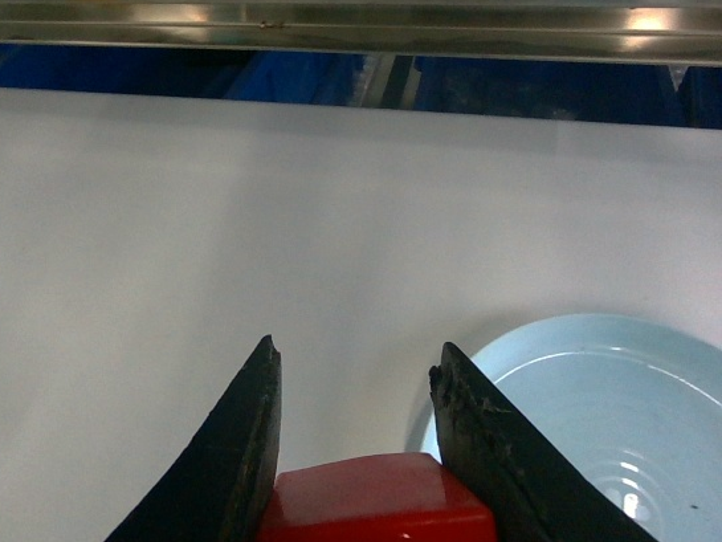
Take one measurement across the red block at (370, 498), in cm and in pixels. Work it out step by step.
Real size: about 3.2 cm
Edge pixels: (272, 498), (477, 498)
Size in the image = 477 - 272 = 205 px
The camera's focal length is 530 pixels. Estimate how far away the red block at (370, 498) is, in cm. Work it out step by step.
Distance = focal length * real size / size in the image = 530 * 3.2 / 205 = 8.3 cm
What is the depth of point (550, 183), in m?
0.348
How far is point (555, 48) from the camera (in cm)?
29.4
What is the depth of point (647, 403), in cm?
26.0
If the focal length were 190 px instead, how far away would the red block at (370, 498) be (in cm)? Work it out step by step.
Distance = focal length * real size / size in the image = 190 * 3.2 / 205 = 3.0 cm
